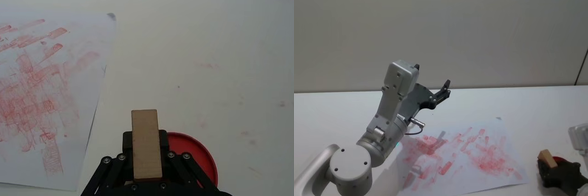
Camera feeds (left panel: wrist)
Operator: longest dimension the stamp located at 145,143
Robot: 45 mm
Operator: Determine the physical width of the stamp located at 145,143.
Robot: 18 mm
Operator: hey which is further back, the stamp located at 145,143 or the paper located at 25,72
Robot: the paper
